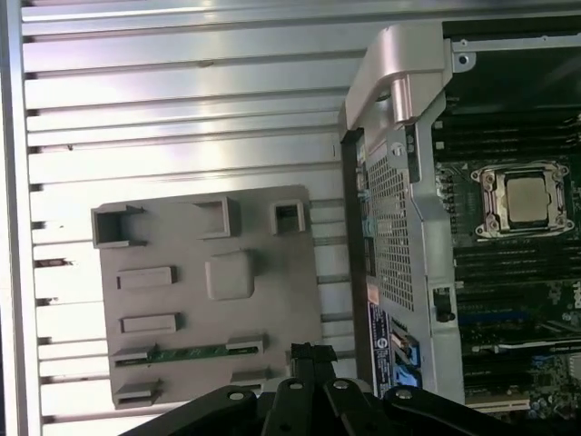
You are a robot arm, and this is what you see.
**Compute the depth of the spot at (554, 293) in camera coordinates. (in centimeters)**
From where the picture was taken, the spot at (554, 293) is about 36.1 centimeters away.

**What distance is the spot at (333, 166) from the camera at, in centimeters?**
Relative to the camera, the spot at (333, 166) sits at a depth of 37.9 centimeters.

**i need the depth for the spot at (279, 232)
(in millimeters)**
In this image, the depth of the spot at (279, 232) is roughly 340 millimeters.

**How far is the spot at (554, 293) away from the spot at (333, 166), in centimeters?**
A straight line from the spot at (554, 293) to the spot at (333, 166) would be 25.9 centimeters long.

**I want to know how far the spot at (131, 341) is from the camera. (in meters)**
From where the picture was taken, the spot at (131, 341) is about 0.358 meters away.

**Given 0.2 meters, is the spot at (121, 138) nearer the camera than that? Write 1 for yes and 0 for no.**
0

